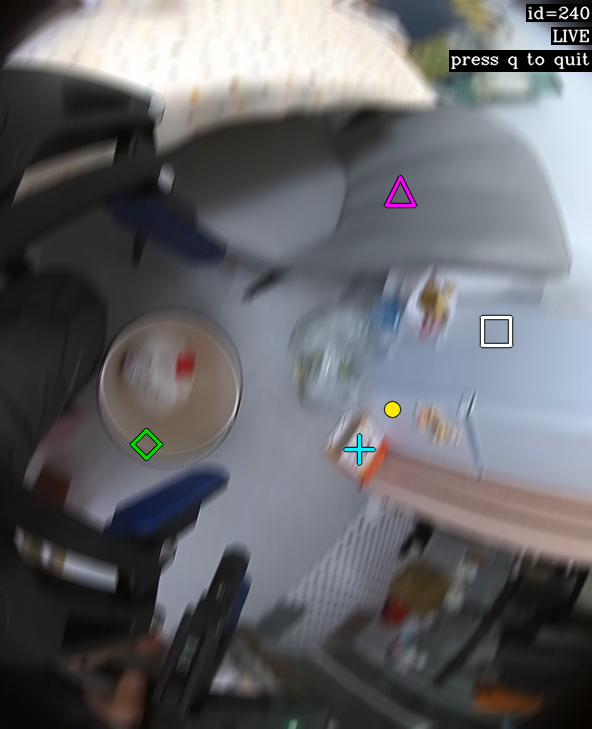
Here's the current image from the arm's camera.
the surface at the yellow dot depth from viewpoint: 95.8 cm
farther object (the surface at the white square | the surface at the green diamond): The surface at the white square
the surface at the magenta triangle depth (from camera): 47.1 cm
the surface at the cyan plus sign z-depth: 111.8 cm
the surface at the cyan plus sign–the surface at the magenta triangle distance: 96.3 cm
